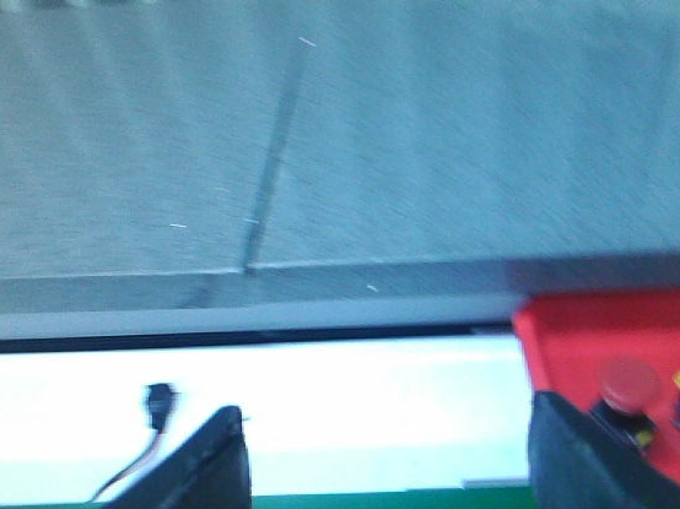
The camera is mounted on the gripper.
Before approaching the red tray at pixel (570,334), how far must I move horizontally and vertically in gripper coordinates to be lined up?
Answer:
Right 15.1 cm and down 14.8 cm.
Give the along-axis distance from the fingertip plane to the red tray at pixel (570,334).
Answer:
Approximately 35.9 cm.
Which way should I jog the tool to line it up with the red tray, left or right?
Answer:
Right.
